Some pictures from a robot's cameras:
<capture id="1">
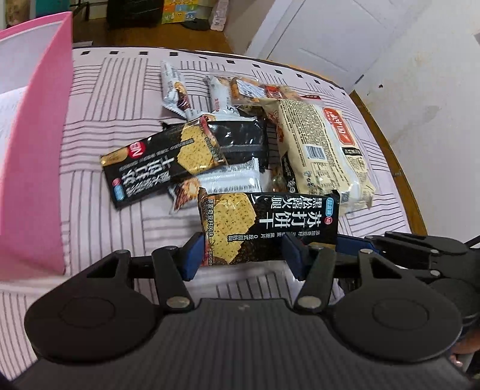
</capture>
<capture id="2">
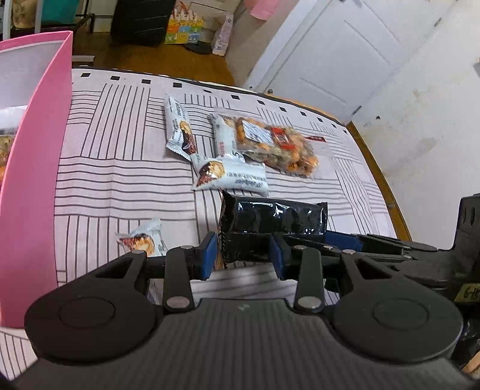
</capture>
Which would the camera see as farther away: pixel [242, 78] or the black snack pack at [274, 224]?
pixel [242, 78]

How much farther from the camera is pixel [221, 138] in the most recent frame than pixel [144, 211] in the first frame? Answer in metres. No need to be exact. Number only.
0.09

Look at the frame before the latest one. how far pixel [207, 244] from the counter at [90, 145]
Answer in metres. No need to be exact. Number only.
0.17

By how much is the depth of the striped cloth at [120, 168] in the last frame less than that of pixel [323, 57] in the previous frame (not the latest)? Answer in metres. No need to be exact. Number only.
1.03

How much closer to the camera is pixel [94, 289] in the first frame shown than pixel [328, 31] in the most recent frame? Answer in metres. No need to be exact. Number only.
0.91

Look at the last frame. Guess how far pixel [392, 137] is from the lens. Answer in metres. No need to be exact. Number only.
1.34

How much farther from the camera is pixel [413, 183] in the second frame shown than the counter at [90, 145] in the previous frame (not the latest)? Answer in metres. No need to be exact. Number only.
0.98

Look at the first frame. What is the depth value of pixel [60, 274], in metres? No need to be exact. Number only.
0.13

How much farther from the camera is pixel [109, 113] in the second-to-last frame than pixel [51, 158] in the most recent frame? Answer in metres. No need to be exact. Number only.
0.07

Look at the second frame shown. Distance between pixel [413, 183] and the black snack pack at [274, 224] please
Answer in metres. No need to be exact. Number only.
1.52

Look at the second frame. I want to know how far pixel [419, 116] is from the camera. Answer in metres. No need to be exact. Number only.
1.12

